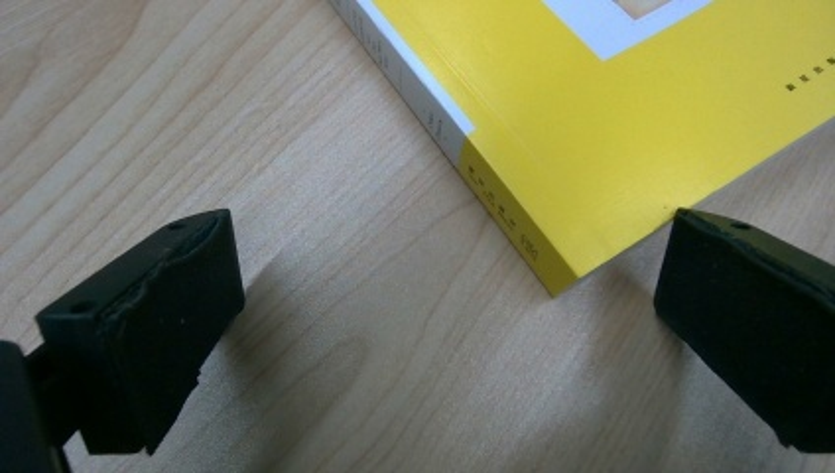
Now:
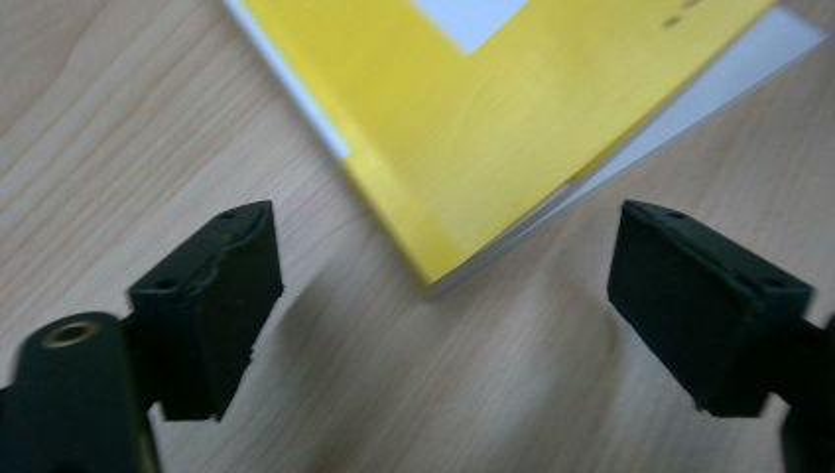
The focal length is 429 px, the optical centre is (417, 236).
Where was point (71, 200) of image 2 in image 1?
[152, 170]
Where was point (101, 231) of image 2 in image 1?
[187, 206]
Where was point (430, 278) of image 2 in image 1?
[576, 275]
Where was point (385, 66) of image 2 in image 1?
[505, 36]
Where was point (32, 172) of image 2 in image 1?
[108, 139]
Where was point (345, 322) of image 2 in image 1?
[464, 317]
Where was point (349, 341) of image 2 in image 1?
[470, 339]
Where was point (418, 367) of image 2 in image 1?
[548, 370]
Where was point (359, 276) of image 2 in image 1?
[476, 267]
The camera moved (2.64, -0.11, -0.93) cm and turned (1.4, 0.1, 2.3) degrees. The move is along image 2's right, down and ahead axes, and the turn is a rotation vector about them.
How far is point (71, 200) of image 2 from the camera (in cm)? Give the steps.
Same point in image 1: (152, 170)
Lens distortion: small
Corrected for the turn = (152, 170) rotated by (-1.4, -0.1, -2.3) degrees = (150, 191)
Disparity in x = 150 - 71 = 79 px
Pixels from centre = 150 - 417 = -267 px
Depth = (focal length × move right - pixels from centre × move ahead) / disparity = (429 × 2.64 - (-267) × (-0.93)) / 79 = (1132.56 - 248.31) / 79 = 884.25 / 79 = 11.2 cm
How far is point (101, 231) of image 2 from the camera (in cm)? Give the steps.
Same point in image 1: (187, 206)
Lens distortion: small
Corrected for the turn = (187, 206) rotated by (-1.4, -0.1, -2.3) degrees = (185, 226)
Disparity in x = 185 - 101 = 84 px
Pixels from centre = 185 - 417 = -232 px
Depth = (focal length × move right - pixels from centre × move ahead) / disparity = (429 × 2.64 - (-232) × (-0.93)) / 84 = (1132.56 - 215.76) / 84 = 916.8 / 84 = 10.9 cm
